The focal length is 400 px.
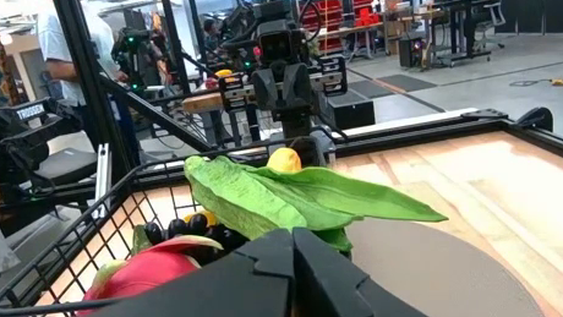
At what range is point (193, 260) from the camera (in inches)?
10.54

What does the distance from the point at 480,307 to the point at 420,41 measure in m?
5.413

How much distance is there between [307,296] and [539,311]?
306 mm

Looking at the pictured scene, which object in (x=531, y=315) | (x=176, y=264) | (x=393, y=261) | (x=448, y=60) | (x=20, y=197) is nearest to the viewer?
(x=176, y=264)

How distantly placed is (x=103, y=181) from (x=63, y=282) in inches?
9.69

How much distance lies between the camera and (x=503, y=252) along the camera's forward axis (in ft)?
1.302

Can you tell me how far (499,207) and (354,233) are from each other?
17.9cm

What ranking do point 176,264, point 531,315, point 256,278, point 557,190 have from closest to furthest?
point 256,278, point 176,264, point 531,315, point 557,190

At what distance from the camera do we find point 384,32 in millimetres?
5338

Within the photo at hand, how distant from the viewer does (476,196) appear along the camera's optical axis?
52.5 centimetres

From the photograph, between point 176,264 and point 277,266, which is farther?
point 176,264

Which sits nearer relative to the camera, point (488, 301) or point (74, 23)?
point (488, 301)

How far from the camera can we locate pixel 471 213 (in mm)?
485

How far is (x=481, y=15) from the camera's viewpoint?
5225 millimetres

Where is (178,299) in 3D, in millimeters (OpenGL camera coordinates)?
(-17, -23, -62)

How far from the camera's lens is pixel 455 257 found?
1.291ft

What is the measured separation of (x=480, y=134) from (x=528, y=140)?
0.094 meters

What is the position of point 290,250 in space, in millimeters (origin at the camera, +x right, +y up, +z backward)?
(2, -21, -89)

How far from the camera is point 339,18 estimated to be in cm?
527.4

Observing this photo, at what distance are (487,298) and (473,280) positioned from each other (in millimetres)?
27

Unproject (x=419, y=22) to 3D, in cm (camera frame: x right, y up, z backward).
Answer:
(173.0, 171.8, -522.0)

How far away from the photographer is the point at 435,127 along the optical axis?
79.3 cm

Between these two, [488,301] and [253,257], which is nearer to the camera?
[253,257]
